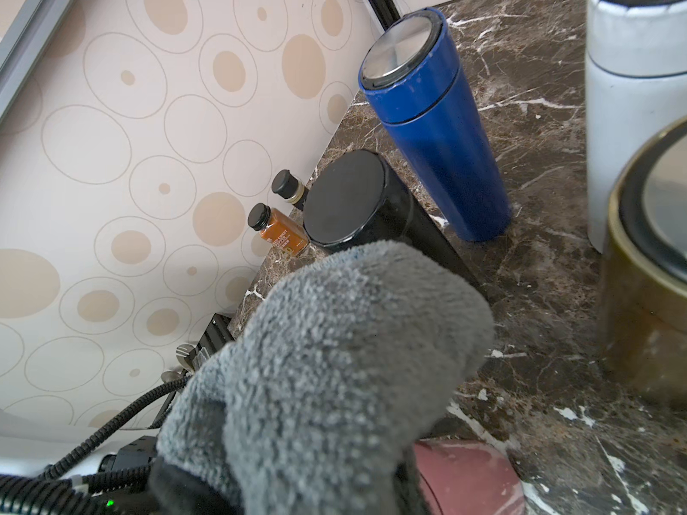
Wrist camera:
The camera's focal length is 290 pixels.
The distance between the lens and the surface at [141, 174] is 46cm.
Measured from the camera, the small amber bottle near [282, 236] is 48cm away.
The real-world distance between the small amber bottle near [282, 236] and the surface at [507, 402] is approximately 36cm.
